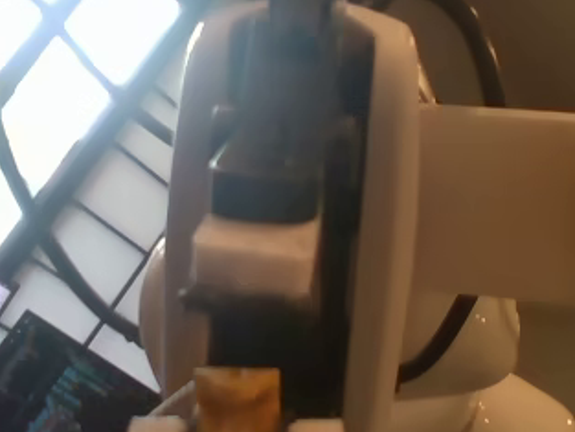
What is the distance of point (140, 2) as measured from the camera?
3.282 metres

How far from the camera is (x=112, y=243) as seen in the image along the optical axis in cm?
323.7

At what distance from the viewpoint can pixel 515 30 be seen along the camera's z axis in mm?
3112

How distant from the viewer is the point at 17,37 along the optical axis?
3.029 meters

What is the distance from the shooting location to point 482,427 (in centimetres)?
51.1

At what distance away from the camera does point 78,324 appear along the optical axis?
2.996m
